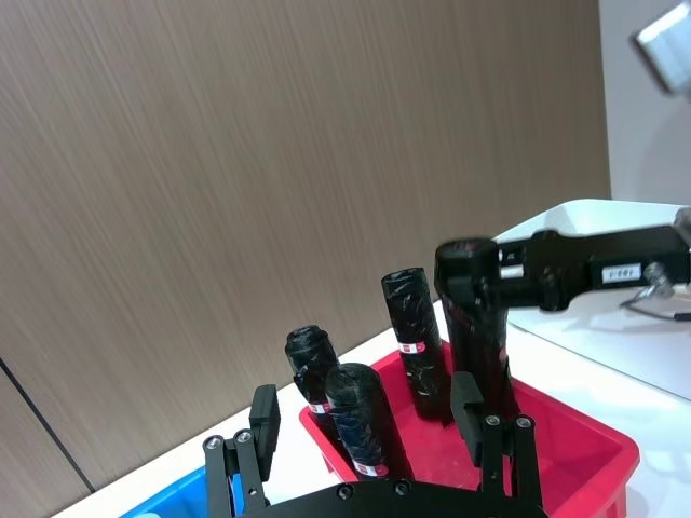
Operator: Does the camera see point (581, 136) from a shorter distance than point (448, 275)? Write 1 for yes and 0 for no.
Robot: 0
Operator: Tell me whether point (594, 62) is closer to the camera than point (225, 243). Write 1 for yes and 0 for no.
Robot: 0
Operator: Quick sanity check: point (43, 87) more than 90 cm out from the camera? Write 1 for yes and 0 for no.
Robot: 0
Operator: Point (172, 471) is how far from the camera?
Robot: That's 51.4 cm.
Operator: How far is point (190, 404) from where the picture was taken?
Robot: It's about 54.9 cm away.
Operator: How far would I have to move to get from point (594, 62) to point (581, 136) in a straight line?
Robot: Just about 13.2 cm.
